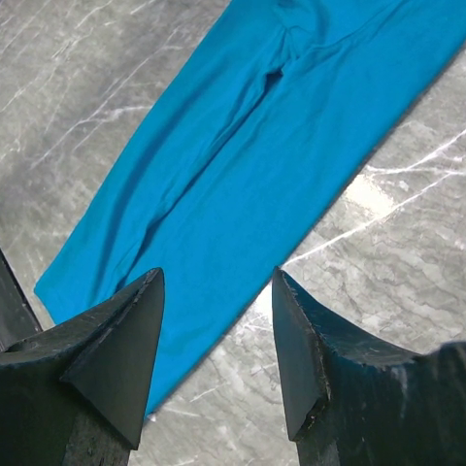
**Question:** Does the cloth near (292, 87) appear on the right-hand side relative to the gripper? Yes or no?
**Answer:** yes

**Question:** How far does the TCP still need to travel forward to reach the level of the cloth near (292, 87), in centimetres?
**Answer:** 23.0

